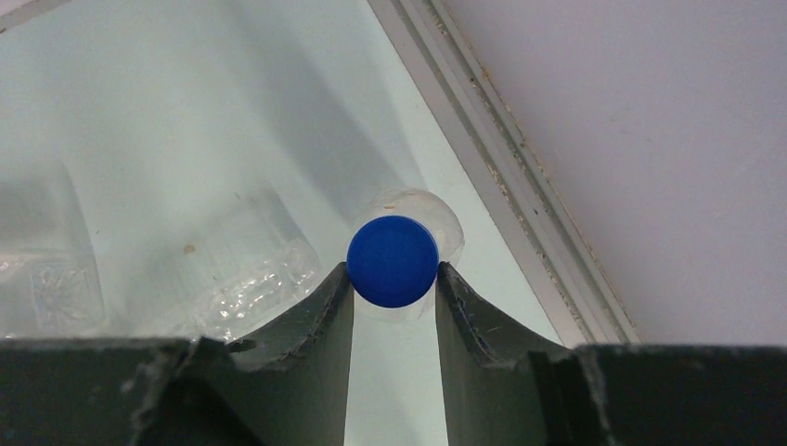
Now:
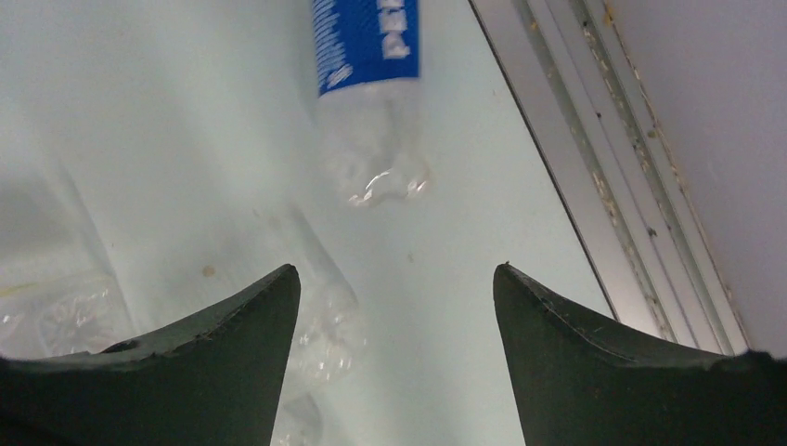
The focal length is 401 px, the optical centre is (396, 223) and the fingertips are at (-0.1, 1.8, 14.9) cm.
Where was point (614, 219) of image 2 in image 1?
[507, 197]
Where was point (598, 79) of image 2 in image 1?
[485, 113]
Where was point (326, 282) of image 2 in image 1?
[294, 248]
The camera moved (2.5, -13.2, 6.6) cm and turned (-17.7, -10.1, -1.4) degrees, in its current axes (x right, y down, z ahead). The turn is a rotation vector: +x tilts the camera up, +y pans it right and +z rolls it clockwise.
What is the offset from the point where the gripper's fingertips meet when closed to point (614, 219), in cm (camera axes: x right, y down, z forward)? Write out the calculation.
Match in image 1: (507, 197)
Lens distortion: small
With the camera's turn undone = (507, 197) rotated by (17.7, 10.1, 1.4) degrees = (603, 63)
Shift in y = 63 - 219 = -156 px
Pixels from centre = 63 - 223 = -160 px
Depth = (focal length × move down - pixels from centre × move ahead) / shift = (401 × (-13.2) - (-160) × 6.6) / (-156) = (-5293.2 - (-1056)) / (-156) = -4237.2 / (-156) = 27.2 cm
Right of the camera ≈ 15.0 cm
Down from the camera ≈ -0.3 cm
From the fingertips = (right, down, depth) - fingertips = (15.0, -0.3, 27.2) - (-0.1, 1.8, 14.9) = (15.1, -2.1, 12.3) cm
Between the fingers? no
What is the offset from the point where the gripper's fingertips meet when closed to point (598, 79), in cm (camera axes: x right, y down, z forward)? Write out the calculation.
Match in image 1: (485, 113)
Lens distortion: small
With the camera's turn undone = (485, 113) rotated by (17.7, 10.1, 1.4) degrees = (589, -47)
Shift in y = -47 - 79 = -126 px
Pixels from centre = -47 - 223 = -270 px
Depth = (focal length × move down - pixels from centre × move ahead) / shift = (401 × (-13.2) - (-270) × 6.6) / (-126) = (-5293.2 - (-1782)) / (-126) = -3511.2 / (-126) = 27.9 cm
Right of the camera ≈ 14.2 cm
Down from the camera ≈ -10.1 cm
From the fingertips = (right, down, depth) - fingertips = (14.2, -10.1, 27.9) - (-0.1, 1.8, 14.9) = (14.3, -11.9, 13.0) cm
Between the fingers? no
